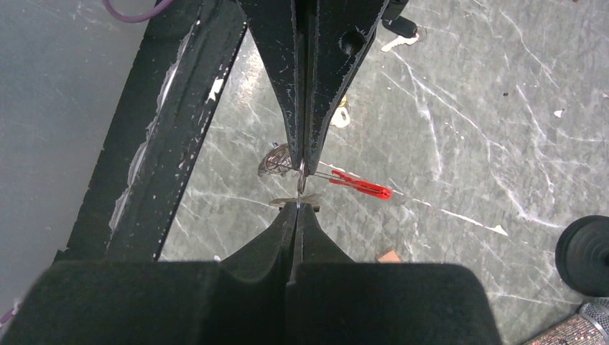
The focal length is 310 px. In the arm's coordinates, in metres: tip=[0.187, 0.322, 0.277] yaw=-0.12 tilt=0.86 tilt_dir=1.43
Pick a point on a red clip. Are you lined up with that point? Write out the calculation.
Red clip: at (368, 188)
Going straight down, the gripper lands at: (303, 183)
Gap right in the image ~ 0.089 m
Gap up in the image ~ -0.007 m
Image right, in the arm's axes = (cos(yaw), sin(yaw)) = (cos(-0.12), sin(-0.12)) = (0.993, -0.120)
Image up, in the arm's axes = (-sin(yaw), cos(yaw)) = (0.120, 0.993)
Move = gap right * image right + gap up * image up = 0.089 * (0.993, -0.120) + (-0.007) * (0.120, 0.993) = (0.088, -0.018) m
Goal = tip + move = (0.187, 0.322) + (0.088, -0.018) = (0.275, 0.304) m
Distance to move = sqrt(0.088**2 + (-0.018)**2) = 0.090 m
Lined up (within 0.02 m)? 0.090 >= 0.02, so no
